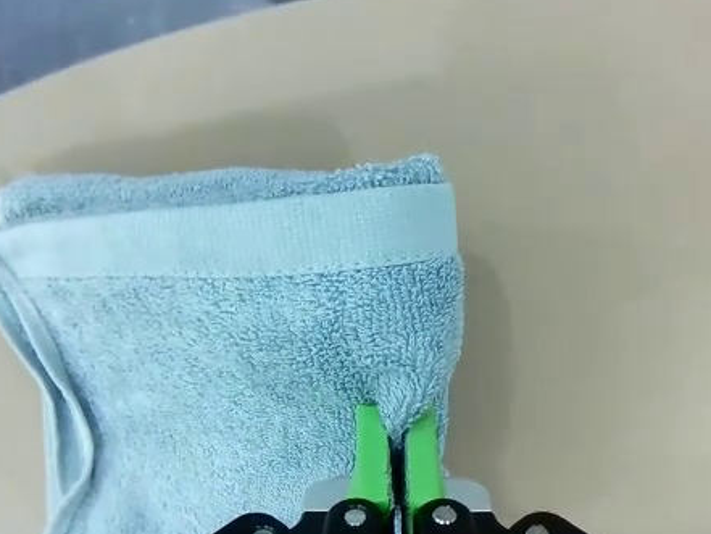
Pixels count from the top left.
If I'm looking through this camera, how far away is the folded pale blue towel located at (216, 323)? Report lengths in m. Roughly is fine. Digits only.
0.15
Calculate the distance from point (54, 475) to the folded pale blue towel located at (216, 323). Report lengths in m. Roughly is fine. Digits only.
0.10
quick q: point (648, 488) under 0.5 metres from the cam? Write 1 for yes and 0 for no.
1
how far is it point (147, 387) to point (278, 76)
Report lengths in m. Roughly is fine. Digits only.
0.12
